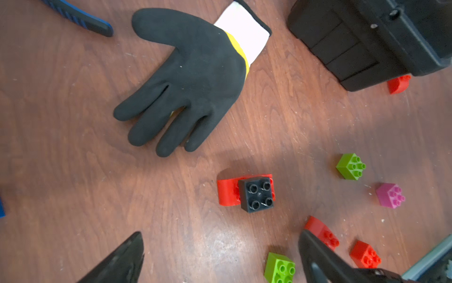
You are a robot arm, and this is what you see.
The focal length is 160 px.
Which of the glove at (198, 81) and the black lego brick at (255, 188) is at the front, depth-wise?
The black lego brick is nearer the lens.
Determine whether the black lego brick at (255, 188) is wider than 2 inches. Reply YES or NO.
NO
